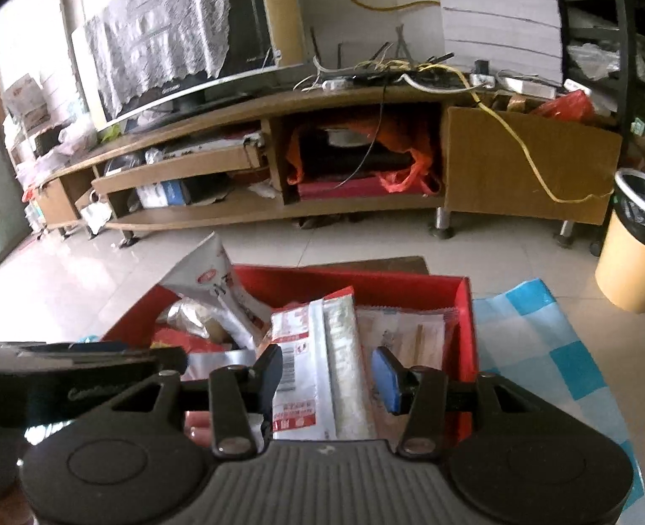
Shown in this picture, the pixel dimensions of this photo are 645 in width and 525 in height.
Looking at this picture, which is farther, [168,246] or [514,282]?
[168,246]

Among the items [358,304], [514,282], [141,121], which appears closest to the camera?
[358,304]

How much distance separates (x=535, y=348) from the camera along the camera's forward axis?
0.737ft

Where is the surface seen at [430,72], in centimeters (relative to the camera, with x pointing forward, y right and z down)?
(62.7, 25.7, -46.4)

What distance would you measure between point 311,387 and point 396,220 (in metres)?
0.782

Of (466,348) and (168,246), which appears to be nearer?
(466,348)

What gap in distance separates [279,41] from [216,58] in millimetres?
197

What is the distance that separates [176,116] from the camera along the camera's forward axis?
88.3cm

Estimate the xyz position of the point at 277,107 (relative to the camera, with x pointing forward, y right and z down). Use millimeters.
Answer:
(642, -100, -349)

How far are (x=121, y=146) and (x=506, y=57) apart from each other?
120.1cm

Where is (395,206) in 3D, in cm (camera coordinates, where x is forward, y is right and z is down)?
(73.2, 17.5, -13.6)

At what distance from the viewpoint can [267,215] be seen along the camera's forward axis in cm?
80.5

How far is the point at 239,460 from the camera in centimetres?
5.1

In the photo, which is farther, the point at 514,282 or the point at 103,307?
the point at 103,307

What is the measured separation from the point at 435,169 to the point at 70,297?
1.284 m

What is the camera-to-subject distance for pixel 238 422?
0.063 metres

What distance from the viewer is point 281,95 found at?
0.742 m

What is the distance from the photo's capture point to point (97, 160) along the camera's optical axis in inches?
31.95

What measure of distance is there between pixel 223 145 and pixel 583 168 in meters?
0.829

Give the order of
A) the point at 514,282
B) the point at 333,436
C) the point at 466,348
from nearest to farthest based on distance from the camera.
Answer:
the point at 333,436 → the point at 466,348 → the point at 514,282

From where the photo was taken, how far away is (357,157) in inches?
28.58

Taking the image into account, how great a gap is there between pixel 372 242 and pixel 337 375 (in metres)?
0.682

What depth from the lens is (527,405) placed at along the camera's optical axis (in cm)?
6.2
